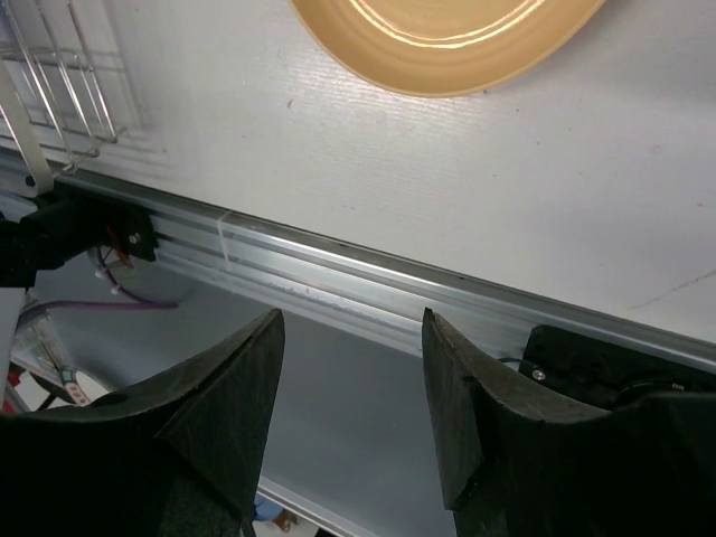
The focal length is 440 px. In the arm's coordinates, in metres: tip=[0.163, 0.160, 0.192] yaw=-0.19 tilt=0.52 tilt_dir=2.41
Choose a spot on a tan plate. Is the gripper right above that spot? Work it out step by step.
Tan plate: pixel (416, 47)
Spot straight below the gripper: (487, 146)
Offset right in the picture ≈ -0.049 m
Offset up in the picture ≈ 0.057 m
Picture right, in the arm's axes = (cos(yaw), sin(yaw)) = (cos(-0.19), sin(-0.19)) = (0.982, -0.189)
Picture up, in the arm's axes = (-sin(yaw), cos(yaw)) = (0.189, 0.982)
Move = offset right × picture right + offset up × picture up = -0.049 × (0.982, -0.189) + 0.057 × (0.189, 0.982) = (-0.037, 0.065) m
New position = tip + move = (0.163, 0.160) + (-0.037, 0.065) = (0.126, 0.225) m
Length of the move = √((-0.037)² + 0.065²) = 0.075 m
Lined up (within 0.02 m)? 0.075 ≥ 0.02, so no
